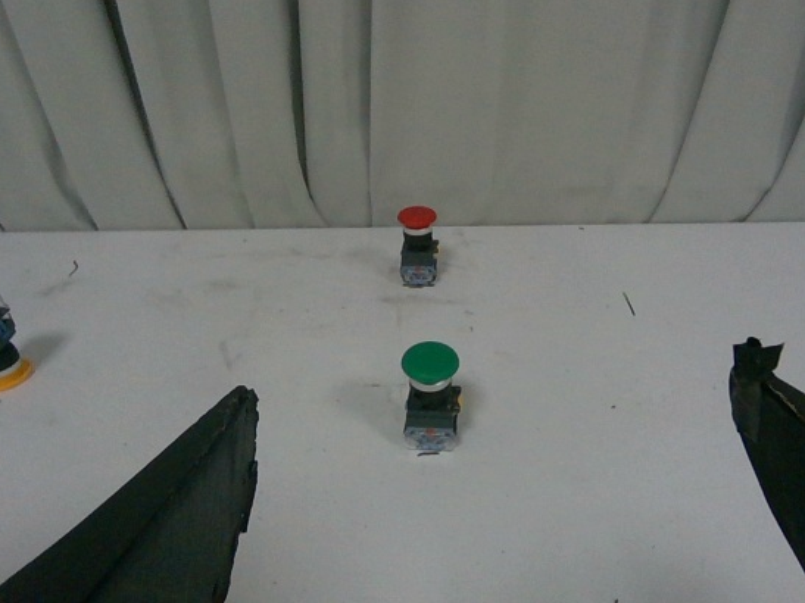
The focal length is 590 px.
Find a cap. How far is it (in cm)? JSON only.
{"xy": [428, 361], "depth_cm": 38.9}
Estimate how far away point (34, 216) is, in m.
0.706
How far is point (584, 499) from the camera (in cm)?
38.1
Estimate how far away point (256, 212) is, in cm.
69.5
